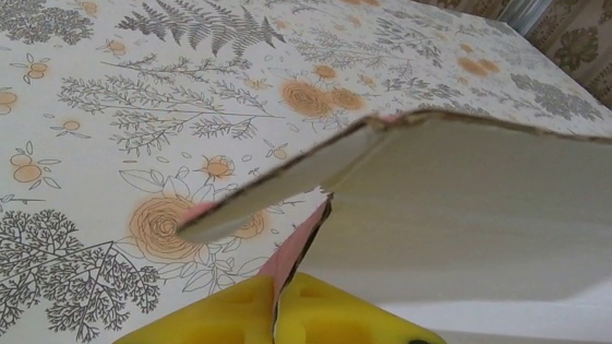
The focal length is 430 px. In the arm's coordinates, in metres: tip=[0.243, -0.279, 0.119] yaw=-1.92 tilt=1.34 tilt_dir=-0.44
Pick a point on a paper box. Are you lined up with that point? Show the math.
Paper box: pixel (443, 251)
Spot straight below the gripper: (274, 296)
Offset right in the picture ≈ 0.041 m
Offset up in the picture ≈ 0.014 m
Picture right, in the arm's axes = (cos(yaw), sin(yaw)) = (cos(-1.92), sin(-1.92)) = (-0.342, -0.940)
Picture up, in the arm's axes = (-sin(yaw), cos(yaw)) = (0.940, -0.342)
Move = offset right * picture right + offset up * picture up = 0.041 * (-0.342, -0.940) + 0.014 * (0.940, -0.342) = (-0.001, -0.043) m
Goal = tip + move = (0.243, -0.279) + (-0.001, -0.043) = (0.242, -0.322) m
Length of the move = sqrt((-0.001)^2 + (-0.043)^2) = 0.043 m
Lined up (within 0.02 m)? 0.043 >= 0.02, so no
